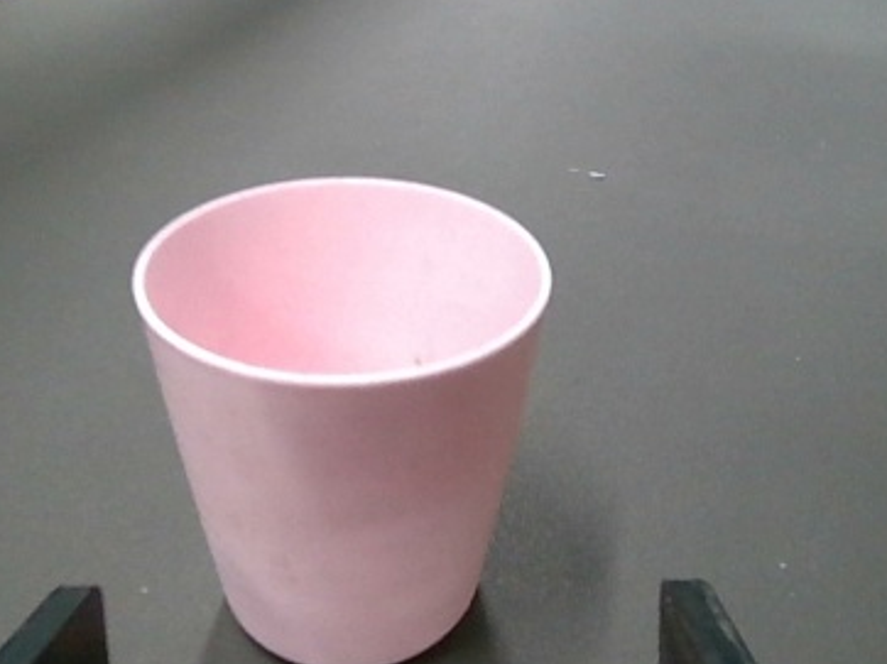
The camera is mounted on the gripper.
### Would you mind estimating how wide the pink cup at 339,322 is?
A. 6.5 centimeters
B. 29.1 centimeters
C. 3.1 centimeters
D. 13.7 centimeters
A.

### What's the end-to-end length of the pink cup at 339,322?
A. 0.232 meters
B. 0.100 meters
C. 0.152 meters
B.

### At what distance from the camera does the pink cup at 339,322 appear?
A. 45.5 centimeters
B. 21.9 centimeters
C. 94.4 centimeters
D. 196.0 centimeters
B.

